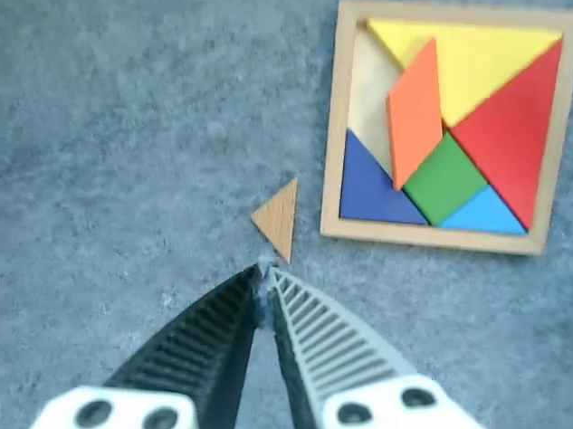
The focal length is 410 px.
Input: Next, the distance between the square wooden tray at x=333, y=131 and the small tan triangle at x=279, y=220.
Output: 5.8 centimeters
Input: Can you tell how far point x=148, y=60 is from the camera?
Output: 22.7 centimeters
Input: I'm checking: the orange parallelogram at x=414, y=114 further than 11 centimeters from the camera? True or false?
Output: true
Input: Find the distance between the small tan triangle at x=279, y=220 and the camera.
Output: 23.2 centimeters
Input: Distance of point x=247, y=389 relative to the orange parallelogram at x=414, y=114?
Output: 18.6 centimeters
